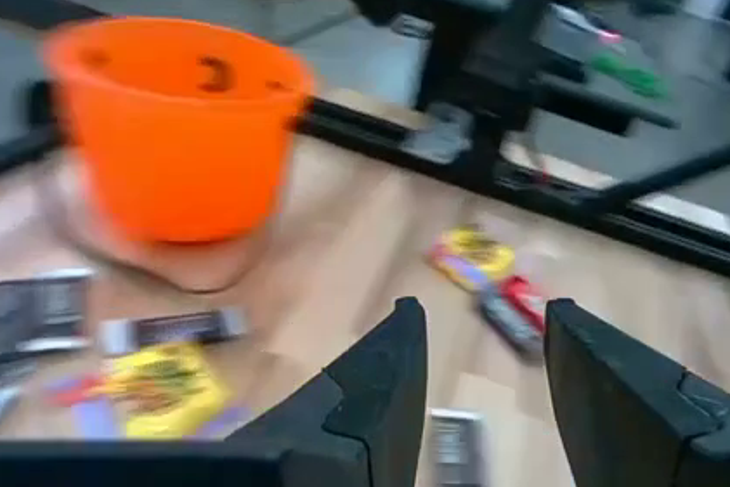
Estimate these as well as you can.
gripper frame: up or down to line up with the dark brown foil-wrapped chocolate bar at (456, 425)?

The gripper should go down.

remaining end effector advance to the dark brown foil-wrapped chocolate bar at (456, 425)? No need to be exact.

Estimated 21 cm.

